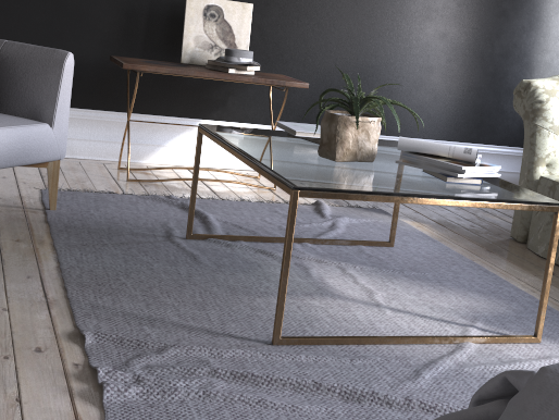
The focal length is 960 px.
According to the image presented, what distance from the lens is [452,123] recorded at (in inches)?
288

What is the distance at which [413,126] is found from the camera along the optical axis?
23.7 ft

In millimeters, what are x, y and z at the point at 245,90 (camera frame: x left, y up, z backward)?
(236, 833, -6773)

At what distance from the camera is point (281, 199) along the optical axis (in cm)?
597

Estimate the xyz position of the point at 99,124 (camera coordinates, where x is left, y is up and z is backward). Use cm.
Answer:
(118, 57, -652)

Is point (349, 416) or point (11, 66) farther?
point (11, 66)

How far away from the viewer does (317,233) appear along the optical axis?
5.13 m

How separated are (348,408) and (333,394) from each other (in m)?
0.09

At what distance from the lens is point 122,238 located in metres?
4.56

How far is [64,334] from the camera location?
129 inches

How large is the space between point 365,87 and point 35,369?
450cm

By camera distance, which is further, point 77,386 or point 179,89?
point 179,89

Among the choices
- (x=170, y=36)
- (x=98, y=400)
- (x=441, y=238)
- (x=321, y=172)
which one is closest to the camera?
(x=98, y=400)

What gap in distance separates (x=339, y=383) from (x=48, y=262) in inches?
62.4

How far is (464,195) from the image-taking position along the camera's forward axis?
11.5 feet

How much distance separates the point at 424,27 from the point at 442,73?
38cm

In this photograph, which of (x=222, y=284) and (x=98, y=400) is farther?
(x=222, y=284)

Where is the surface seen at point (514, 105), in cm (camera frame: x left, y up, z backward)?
(-140, 63, -563)

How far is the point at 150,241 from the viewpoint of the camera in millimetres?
4577

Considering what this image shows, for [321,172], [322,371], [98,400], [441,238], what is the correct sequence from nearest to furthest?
[98,400]
[322,371]
[321,172]
[441,238]

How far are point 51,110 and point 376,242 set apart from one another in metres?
1.74

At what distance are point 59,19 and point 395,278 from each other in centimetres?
311

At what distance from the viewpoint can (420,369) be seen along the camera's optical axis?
3.27m
